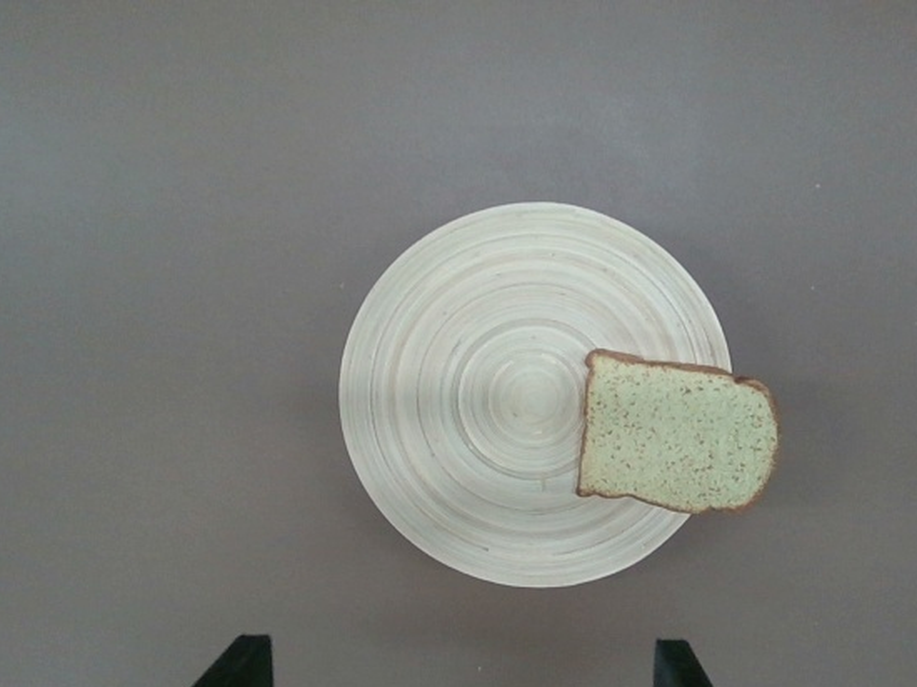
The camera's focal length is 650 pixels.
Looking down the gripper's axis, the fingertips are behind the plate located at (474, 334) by 34.9 cm.
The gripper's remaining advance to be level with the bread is 30.9 cm.
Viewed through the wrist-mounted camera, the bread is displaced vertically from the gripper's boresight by 1.3 cm up.
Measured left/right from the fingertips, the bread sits 13.6 cm right.
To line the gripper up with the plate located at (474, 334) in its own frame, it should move 1.6 cm left and 8.9 cm up.
